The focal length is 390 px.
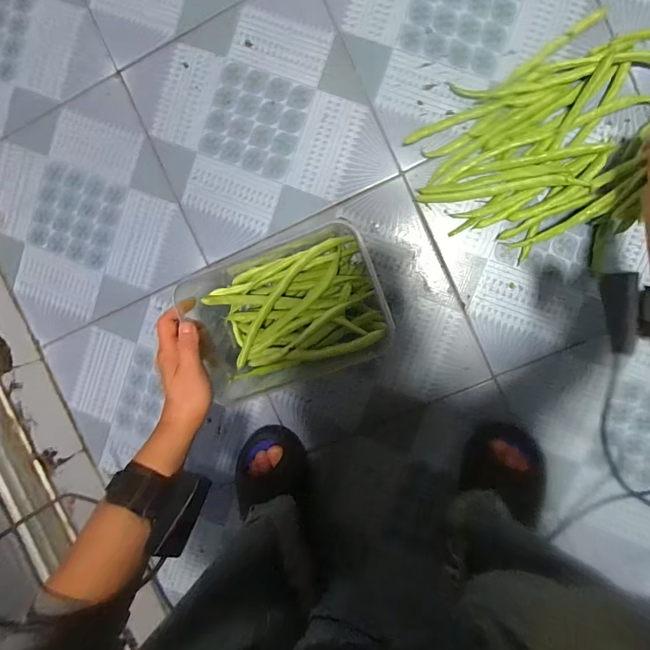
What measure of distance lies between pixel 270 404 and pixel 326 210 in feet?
0.951

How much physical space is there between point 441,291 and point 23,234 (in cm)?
63.6

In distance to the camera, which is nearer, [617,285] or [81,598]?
[617,285]

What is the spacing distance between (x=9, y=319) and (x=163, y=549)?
460 mm

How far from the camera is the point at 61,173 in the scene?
0.592 metres

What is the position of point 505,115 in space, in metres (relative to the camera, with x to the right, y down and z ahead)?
(0.229, -0.266, 0.448)

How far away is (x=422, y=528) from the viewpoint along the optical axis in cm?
57.3

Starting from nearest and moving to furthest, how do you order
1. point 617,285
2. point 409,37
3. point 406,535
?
point 617,285 → point 409,37 → point 406,535

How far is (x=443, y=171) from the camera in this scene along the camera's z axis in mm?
481

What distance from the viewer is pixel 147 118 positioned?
54.5 centimetres

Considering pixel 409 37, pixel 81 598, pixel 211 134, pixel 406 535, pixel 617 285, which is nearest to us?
pixel 617 285

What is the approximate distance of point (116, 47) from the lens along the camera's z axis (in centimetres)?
53.3

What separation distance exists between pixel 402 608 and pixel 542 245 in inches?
20.28

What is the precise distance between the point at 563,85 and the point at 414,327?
0.354m

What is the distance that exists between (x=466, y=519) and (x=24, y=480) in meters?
0.570

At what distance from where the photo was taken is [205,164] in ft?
1.753

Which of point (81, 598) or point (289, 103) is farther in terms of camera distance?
point (289, 103)

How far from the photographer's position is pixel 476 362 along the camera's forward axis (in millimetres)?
532

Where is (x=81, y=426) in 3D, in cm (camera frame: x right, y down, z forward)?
(-37.0, 14.8, 66.6)

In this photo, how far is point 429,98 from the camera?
47.0 cm

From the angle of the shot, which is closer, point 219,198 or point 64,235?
point 219,198

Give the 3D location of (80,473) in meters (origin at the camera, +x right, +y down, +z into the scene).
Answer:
(-0.361, 0.214, 0.656)

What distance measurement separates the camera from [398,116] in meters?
0.480
